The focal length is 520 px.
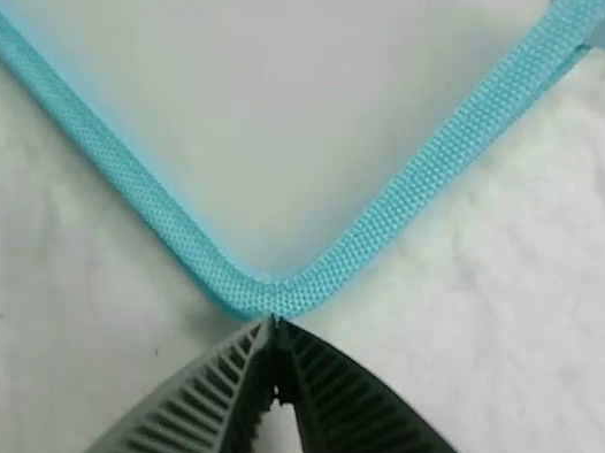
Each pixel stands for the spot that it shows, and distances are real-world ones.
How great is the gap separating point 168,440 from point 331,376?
0.034m

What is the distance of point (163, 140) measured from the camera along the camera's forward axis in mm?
171

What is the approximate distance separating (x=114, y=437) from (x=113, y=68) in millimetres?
131

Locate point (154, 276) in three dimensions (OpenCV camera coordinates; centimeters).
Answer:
(-4.6, 1.6, 16.1)

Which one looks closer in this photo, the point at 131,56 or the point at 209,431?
the point at 209,431

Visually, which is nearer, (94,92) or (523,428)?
(523,428)

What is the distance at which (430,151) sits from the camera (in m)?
0.134

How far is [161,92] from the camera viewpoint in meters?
0.174

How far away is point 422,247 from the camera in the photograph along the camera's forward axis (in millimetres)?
152

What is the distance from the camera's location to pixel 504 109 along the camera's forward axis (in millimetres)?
132

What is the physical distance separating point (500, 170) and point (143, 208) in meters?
0.108

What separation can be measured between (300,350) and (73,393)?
3.16 inches

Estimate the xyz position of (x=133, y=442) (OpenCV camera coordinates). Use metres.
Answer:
(-0.029, 0.037, 0.088)

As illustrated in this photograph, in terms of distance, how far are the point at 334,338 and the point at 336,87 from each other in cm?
7.8

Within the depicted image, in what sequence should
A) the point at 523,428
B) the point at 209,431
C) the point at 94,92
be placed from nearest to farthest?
the point at 209,431 < the point at 523,428 < the point at 94,92

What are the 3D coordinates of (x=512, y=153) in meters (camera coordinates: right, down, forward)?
(0.061, -0.021, 0.152)

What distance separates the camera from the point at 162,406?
9.7cm

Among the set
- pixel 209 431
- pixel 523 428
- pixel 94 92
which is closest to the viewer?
pixel 209 431

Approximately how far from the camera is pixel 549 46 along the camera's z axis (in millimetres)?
131

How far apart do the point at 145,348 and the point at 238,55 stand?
0.098 metres

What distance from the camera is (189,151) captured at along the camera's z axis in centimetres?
16.9

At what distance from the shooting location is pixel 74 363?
15.8 cm
